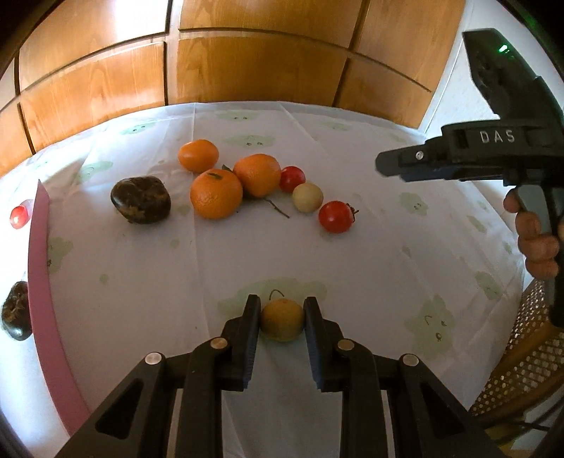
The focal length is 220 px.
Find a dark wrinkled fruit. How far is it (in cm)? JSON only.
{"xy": [141, 199], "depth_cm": 12.6}
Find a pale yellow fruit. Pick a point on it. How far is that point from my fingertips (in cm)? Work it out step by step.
Where the fingertips would meet: pixel (279, 301), depth ~ 13.1 cm
Pale yellow fruit: pixel (306, 196), depth ~ 17.2 cm
Ahead = object depth - fingertip depth = 17.2 - 13.1 = 4.1 cm
Right of the fingertips ~ 2.1 cm
Down from the fingertips ~ -7.5 cm
Straight-line distance = sqrt(ahead**2 + right**2 + down**2) = sqrt(4.1**2 + 2.1**2 + (-7.5)**2) = 8.8 cm
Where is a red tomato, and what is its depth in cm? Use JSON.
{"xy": [292, 175], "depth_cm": 18.4}
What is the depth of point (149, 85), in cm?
26.7
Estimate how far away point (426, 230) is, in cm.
20.8
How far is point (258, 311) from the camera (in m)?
0.10
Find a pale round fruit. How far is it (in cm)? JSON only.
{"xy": [282, 317], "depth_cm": 10.1}
